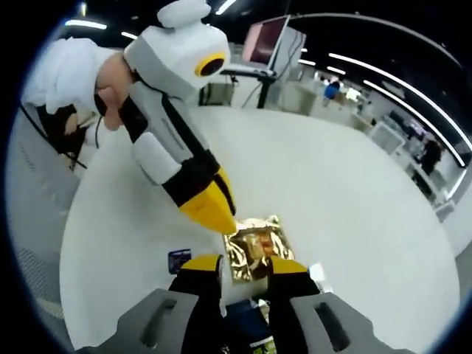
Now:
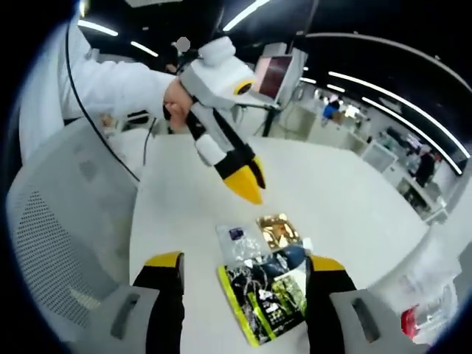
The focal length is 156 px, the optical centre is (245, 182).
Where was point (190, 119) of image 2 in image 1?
moved
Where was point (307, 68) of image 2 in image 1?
[305, 50]
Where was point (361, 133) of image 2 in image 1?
[364, 115]
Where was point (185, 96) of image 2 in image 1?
moved
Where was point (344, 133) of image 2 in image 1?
[346, 114]
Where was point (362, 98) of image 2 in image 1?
[363, 81]
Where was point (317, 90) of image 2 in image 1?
[317, 72]
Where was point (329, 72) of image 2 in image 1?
[329, 54]
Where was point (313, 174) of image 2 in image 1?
[319, 152]
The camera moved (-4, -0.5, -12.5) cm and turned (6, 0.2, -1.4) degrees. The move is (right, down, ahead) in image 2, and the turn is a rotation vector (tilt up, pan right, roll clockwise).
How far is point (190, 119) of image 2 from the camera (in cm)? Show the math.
In image 1: it moved, so can't triangulate
Depth ≈ 15.2 cm
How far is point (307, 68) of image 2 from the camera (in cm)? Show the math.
In image 1: (305, 50)
Lens distortion: too large to triangulate
Depth ≈ 346.3 cm
